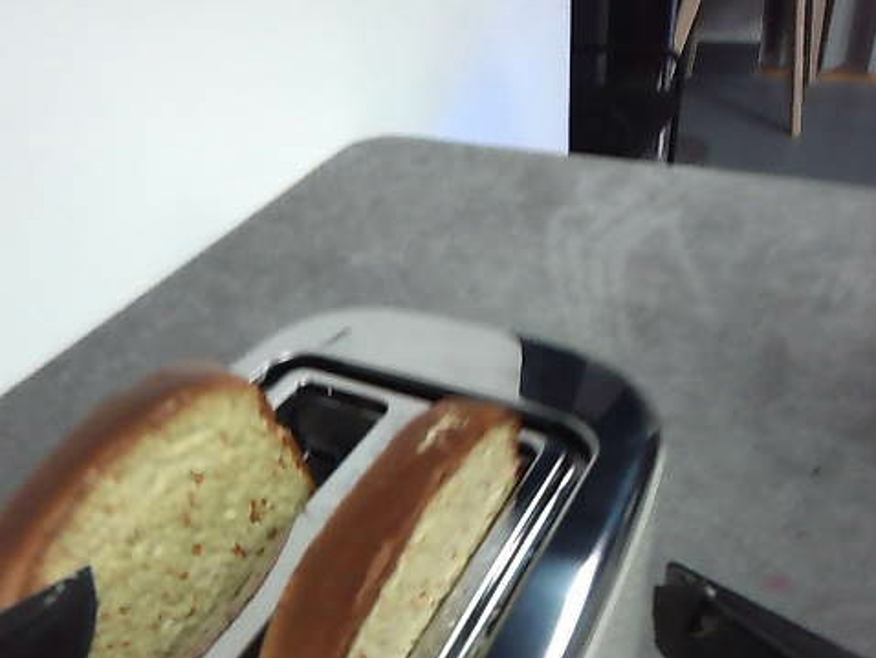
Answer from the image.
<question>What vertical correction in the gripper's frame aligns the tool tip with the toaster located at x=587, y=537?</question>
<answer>Down 35 millimetres.</answer>
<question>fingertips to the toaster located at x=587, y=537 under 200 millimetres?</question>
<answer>Yes.</answer>
